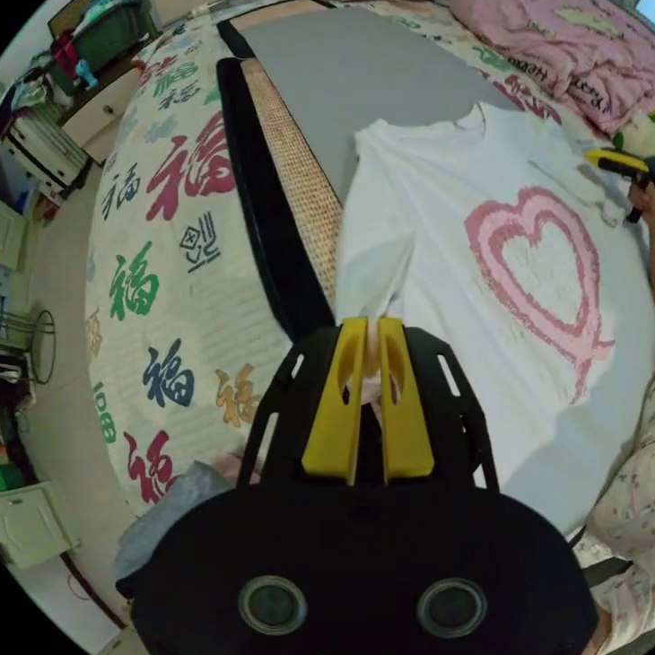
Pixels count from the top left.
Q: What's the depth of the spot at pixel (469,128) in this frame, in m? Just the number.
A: 0.291
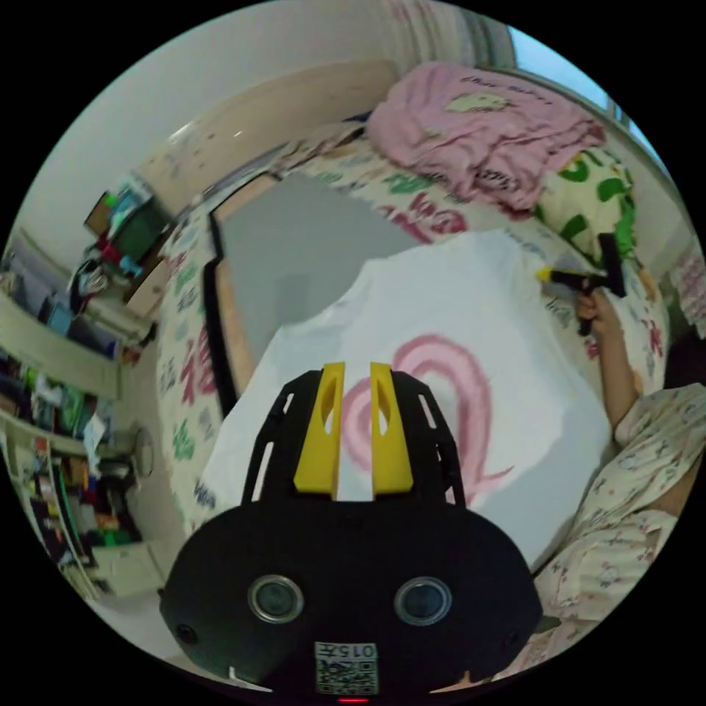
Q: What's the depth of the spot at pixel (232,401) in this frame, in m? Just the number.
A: 0.398
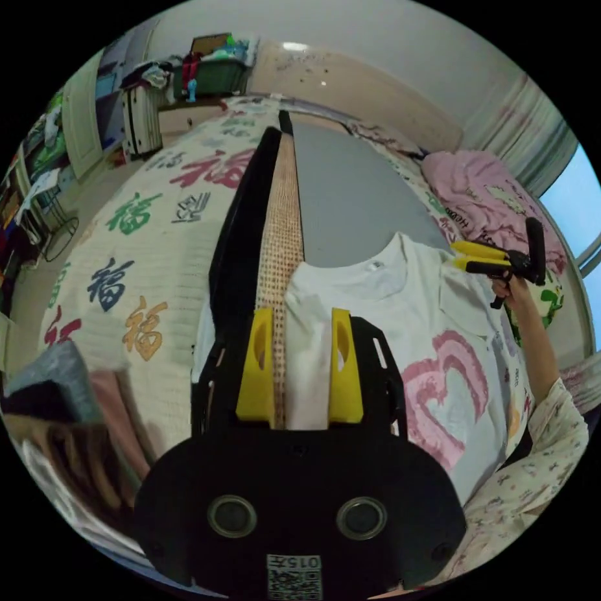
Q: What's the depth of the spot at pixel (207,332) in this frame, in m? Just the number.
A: 0.180
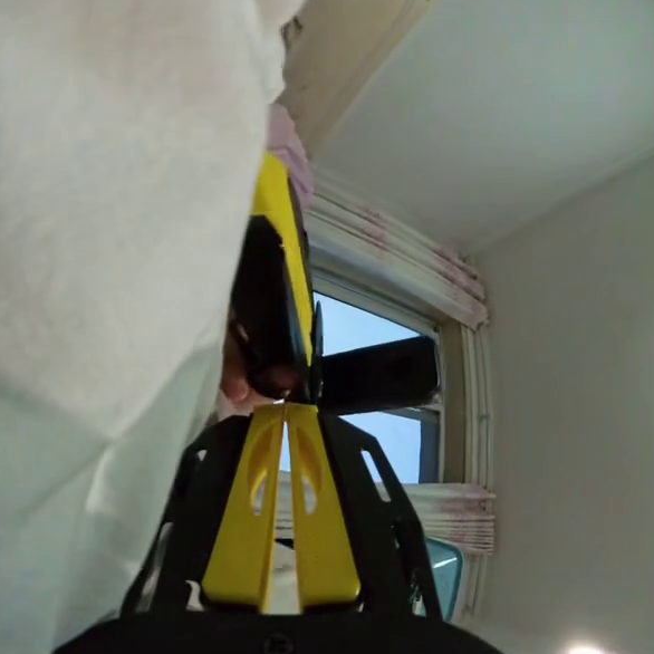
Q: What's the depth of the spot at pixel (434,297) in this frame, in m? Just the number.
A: 3.260
